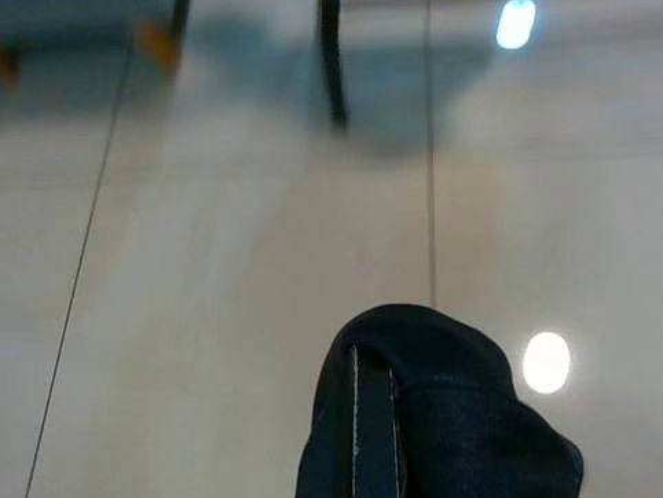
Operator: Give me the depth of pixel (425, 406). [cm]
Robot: 8.3 cm, roughly.
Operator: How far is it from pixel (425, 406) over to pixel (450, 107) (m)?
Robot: Around 0.821 m, point to point.
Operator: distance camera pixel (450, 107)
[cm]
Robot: Its depth is about 85.0 cm.
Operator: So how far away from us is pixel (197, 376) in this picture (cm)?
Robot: About 76.5 cm from the camera.
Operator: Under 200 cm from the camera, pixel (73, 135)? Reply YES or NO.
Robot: YES
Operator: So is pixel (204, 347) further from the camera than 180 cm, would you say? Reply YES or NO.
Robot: NO
